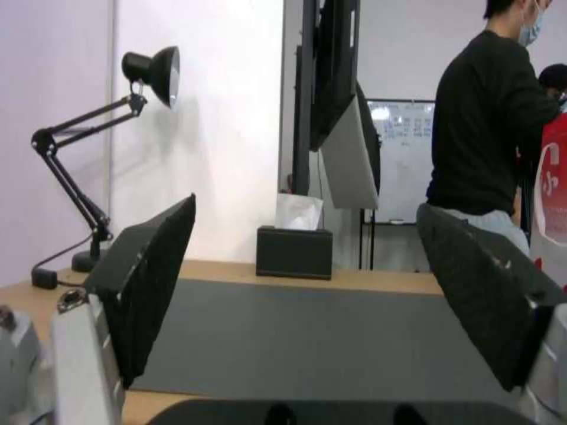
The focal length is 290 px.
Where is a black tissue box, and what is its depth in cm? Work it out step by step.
Location: (300, 254)
Edge pixels: (257, 250), (332, 255)
Size in the image = √((332 − 257)² + (255 − 250)²) = 75 px
Physical size ≈ 19.6 cm
Distance = focal length × physical size / size in the image = 290 × 19.6 / 75 = 75.8 cm
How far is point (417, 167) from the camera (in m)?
2.926
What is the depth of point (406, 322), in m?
0.473
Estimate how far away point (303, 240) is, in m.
0.754
